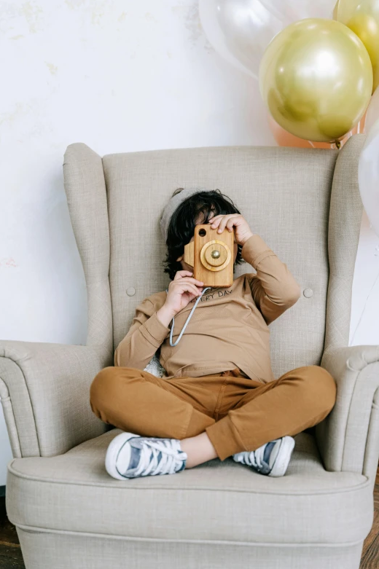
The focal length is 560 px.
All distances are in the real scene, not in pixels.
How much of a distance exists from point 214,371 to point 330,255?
0.41m

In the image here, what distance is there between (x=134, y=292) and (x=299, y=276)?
0.40 metres

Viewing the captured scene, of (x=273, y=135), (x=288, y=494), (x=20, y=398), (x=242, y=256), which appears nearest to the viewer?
(x=288, y=494)

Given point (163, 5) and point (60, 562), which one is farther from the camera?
point (163, 5)

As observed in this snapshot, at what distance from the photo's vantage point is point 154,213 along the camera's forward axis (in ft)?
4.53

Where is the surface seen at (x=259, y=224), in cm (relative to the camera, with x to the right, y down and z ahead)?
(17, -14, 134)

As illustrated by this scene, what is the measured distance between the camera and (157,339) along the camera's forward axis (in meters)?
1.18

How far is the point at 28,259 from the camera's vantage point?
1599mm

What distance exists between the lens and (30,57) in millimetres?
1584

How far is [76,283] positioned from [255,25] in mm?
830

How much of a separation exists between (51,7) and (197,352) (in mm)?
1092

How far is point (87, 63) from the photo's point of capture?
1.59m

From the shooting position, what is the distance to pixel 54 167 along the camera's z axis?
160 cm

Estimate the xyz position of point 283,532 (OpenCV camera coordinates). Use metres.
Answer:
(0.14, 0.36, 0.81)

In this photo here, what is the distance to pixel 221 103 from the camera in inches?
61.6

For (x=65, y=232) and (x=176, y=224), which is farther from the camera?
(x=65, y=232)

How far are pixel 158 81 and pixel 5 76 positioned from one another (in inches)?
17.1

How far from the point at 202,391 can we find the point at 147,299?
0.31 metres

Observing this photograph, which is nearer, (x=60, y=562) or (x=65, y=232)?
(x=60, y=562)

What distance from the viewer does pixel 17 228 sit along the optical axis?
159 centimetres

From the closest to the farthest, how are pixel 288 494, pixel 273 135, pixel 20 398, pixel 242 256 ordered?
pixel 288 494, pixel 20 398, pixel 242 256, pixel 273 135

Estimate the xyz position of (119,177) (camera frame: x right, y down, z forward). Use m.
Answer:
(-0.18, -0.27, 1.41)

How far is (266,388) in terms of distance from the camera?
1.02 m
